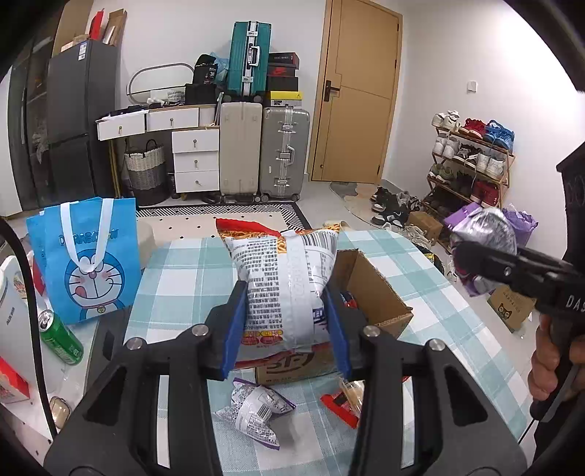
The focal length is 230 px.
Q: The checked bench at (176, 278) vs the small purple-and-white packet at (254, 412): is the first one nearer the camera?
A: No.
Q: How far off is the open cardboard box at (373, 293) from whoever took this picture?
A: 0.40 m, roughly.
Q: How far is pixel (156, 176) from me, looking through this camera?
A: Maybe 1.89 m.
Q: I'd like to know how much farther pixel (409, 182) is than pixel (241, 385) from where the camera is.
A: Just about 2.39 m.
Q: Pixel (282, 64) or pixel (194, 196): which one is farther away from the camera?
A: It would be pixel (194, 196).
